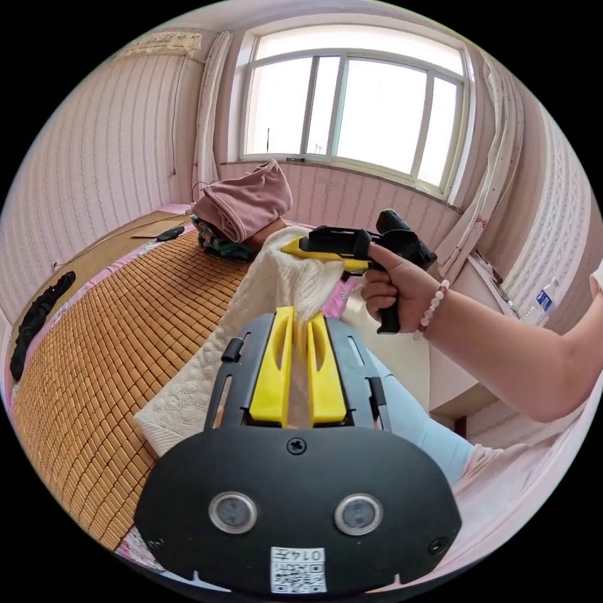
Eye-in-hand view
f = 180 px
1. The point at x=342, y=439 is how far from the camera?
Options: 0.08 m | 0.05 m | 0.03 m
0.05 m
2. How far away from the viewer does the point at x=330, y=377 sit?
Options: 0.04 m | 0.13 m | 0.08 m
0.08 m
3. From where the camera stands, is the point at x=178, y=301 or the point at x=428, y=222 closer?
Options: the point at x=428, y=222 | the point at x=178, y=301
the point at x=178, y=301
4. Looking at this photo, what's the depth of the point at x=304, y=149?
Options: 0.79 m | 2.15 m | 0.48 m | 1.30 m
1.30 m
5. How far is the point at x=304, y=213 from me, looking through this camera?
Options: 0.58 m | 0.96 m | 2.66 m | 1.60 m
1.60 m
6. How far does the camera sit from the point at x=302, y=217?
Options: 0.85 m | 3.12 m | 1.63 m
1.63 m
